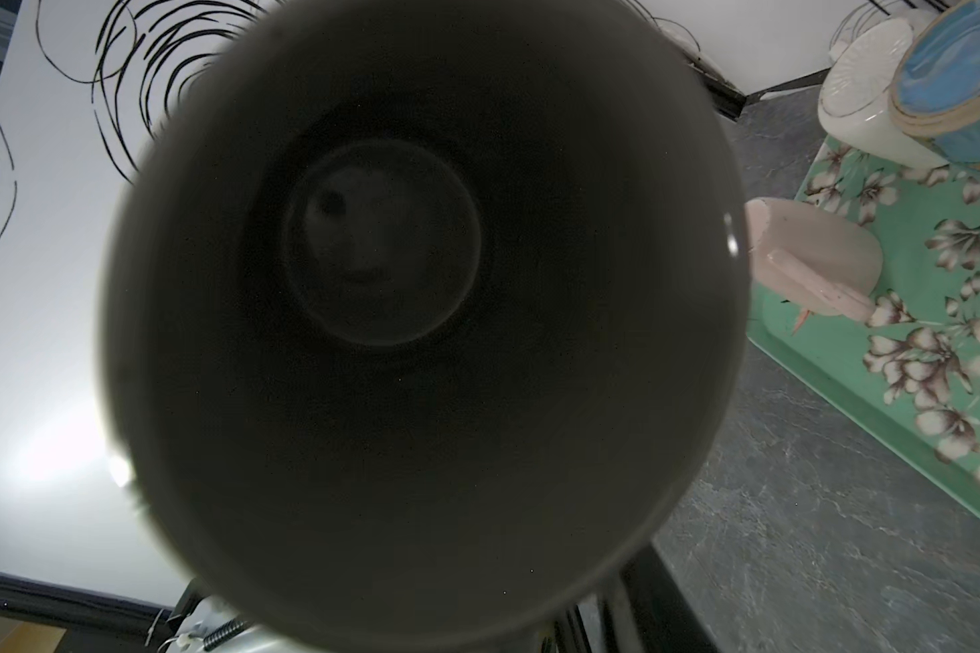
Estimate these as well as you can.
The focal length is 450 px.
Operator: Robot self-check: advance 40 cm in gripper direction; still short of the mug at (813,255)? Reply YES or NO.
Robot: NO
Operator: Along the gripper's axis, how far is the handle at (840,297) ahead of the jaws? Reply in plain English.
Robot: 24.3 cm.
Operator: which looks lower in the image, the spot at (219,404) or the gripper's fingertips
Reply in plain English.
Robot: In the image, the gripper's fingertips appear lower than the spot at (219,404).
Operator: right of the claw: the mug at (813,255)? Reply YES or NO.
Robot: YES
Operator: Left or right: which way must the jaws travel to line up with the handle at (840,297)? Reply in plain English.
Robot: Right.
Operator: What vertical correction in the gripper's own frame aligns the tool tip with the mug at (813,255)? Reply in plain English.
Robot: Go 6.9 cm down.
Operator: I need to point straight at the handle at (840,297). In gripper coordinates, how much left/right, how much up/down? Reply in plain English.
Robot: You'd move 24.1 cm right and 9.3 cm down.
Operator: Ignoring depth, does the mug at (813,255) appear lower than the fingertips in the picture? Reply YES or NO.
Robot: NO.
